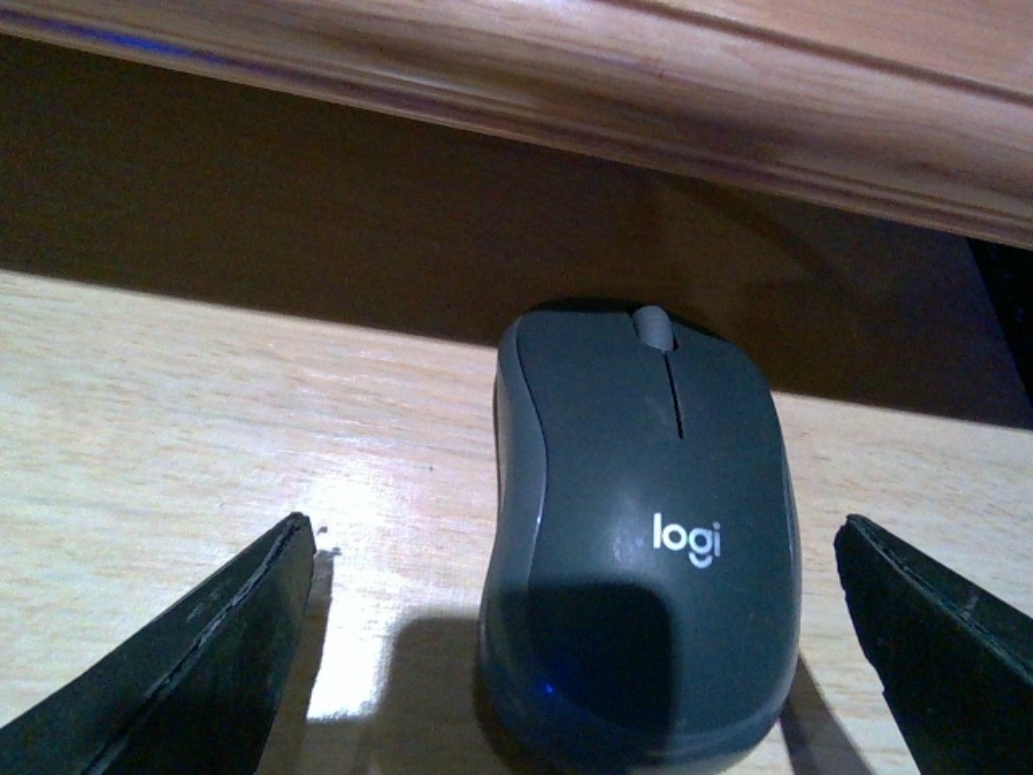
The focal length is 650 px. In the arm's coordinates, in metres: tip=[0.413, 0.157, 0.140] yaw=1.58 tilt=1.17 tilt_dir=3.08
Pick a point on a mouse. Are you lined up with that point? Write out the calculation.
Mouse: pixel (639, 617)
Where the gripper would land if lowered vertically: (567, 539)
Error right in the picture ≈ 0.011 m
Error up in the picture ≈ -0.011 m
Picture right, in the arm's axes = (cos(yaw), sin(yaw)) = (cos(1.58), sin(1.58)) = (-0.009, 1.000)
Picture up, in the arm's axes = (-sin(yaw), cos(yaw)) = (-1.000, -0.009)
Move = error right × picture right + error up × picture up = 0.011 × (-0.009, 1.000) + (-0.011) × (-1.000, -0.009) = (0.011, 0.011) m
Goal = tip + move = (0.413, 0.157) + (0.011, 0.011) = (0.424, 0.168) m
Distance to move = √(0.011² + 0.011²) = 0.016 m
Lined up (within 0.02 m)? 0.016 < 0.02, so yes
